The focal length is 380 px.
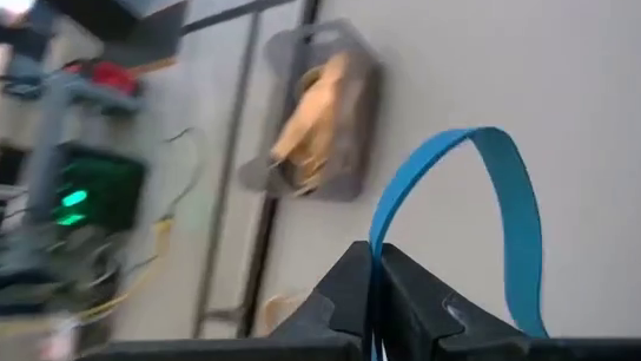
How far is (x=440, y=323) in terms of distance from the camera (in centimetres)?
6.1

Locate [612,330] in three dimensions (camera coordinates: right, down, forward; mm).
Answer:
(222, 114, 274)

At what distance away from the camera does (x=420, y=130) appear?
0.41 metres

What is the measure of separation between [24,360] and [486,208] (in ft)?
11.81

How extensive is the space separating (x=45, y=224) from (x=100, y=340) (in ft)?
3.02

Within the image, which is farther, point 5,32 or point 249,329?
point 5,32

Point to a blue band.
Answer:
[510,229]

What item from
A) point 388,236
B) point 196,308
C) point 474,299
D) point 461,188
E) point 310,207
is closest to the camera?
point 474,299

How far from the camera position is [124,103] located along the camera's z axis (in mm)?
2868

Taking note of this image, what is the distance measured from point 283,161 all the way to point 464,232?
23.0 centimetres

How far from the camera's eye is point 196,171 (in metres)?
2.30

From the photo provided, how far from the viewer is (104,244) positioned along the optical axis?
2.79 meters

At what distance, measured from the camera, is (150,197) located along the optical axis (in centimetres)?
260.6

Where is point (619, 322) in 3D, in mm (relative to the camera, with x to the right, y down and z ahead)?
(226, 107, 272)

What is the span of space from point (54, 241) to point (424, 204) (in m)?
3.00

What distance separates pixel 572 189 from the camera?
0.31 meters

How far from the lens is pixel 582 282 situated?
29.2 centimetres

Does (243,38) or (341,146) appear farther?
(243,38)
